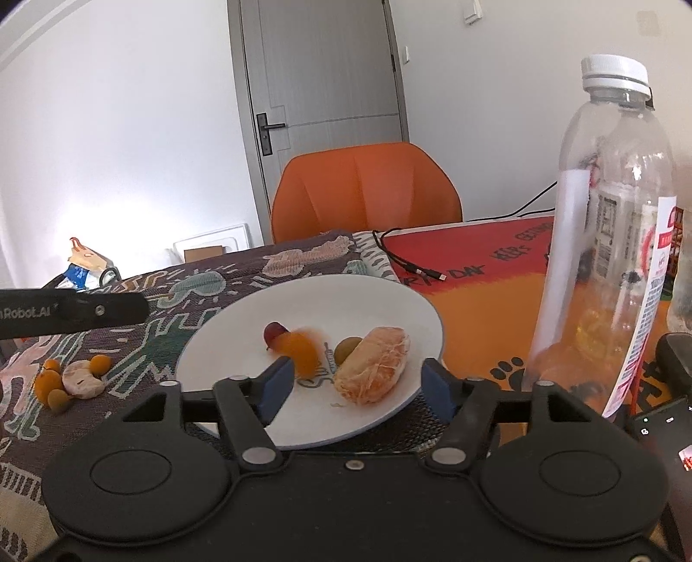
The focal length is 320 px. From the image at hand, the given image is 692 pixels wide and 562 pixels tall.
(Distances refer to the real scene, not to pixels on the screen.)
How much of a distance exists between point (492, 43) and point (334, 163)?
643 millimetres

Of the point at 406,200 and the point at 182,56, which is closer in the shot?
the point at 406,200

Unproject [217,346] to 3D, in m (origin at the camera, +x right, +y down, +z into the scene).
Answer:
(-0.120, 0.053, 0.261)

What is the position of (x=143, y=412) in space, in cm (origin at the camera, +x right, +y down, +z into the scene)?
(-5.7, 3.4, 6.9)

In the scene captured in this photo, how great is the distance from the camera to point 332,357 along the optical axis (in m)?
0.27

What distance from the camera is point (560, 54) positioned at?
0.49 meters

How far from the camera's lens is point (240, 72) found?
1361 millimetres

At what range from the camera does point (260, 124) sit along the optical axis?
1.51m

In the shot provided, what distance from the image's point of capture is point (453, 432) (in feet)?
0.21

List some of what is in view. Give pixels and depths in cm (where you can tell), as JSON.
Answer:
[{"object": "small orange", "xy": [299, 352]}, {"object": "white plate", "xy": [371, 298], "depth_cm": 29.9}, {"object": "clear plastic bottle", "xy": [606, 241]}, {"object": "orange chair", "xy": [363, 190], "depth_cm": 83.4}, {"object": "cable", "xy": [414, 269]}, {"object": "green fruit", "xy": [347, 349], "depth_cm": 23.6}]

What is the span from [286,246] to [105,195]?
68.09 inches

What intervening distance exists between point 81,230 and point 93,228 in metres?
0.12

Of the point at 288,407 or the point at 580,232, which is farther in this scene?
the point at 288,407

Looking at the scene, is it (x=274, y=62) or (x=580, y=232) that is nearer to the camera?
(x=580, y=232)

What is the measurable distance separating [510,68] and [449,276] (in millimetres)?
761

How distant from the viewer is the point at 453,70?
1.00 meters

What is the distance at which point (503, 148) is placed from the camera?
2.906 ft

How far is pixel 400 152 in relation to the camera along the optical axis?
821 mm
